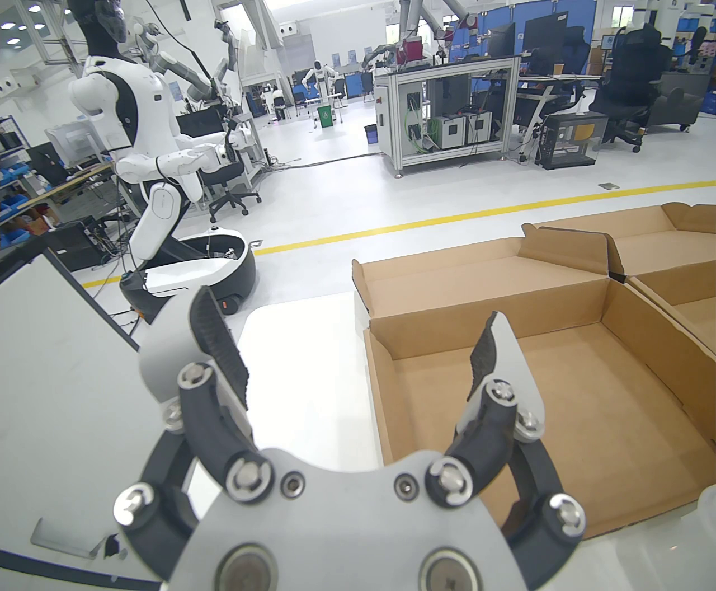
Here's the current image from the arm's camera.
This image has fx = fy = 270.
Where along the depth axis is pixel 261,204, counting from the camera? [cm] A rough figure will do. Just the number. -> 289
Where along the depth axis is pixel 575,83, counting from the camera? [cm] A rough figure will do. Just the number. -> 232
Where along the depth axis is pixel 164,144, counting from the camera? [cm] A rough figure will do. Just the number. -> 114
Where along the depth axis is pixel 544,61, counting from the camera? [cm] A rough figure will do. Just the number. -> 208
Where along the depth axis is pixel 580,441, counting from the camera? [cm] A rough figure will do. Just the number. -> 24
